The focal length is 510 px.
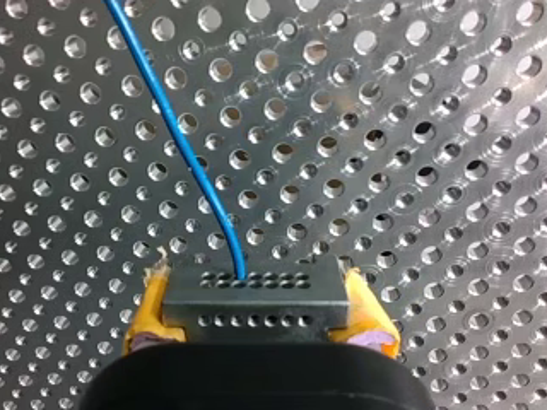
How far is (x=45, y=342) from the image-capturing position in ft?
0.956

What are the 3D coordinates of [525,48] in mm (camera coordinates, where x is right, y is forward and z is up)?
(97, 206, 60)

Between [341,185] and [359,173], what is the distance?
1.2 centimetres

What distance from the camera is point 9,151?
0.242m

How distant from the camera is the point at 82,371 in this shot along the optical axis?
301 mm

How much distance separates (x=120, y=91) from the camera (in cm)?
22.5

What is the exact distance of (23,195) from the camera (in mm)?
252

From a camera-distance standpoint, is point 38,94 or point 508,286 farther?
point 508,286

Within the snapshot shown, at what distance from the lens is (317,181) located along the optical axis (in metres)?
0.236

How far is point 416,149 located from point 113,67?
13.5cm

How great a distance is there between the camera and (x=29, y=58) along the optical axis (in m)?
0.224

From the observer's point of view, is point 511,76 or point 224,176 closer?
point 511,76

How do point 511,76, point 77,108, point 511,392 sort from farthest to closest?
point 511,392
point 77,108
point 511,76

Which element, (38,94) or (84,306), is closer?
(38,94)

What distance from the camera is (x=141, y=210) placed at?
0.250 meters

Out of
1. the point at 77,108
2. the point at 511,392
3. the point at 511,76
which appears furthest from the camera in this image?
the point at 511,392

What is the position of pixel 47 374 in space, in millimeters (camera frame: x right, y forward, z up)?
(-136, 302, -103)

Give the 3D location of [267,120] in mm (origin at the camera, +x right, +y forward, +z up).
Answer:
(-3, 225, 37)

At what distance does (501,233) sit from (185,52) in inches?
6.36

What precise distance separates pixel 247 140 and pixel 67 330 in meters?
0.156

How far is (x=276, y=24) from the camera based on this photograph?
0.209m

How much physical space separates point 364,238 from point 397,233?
0.049 feet

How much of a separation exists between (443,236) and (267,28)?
122 mm
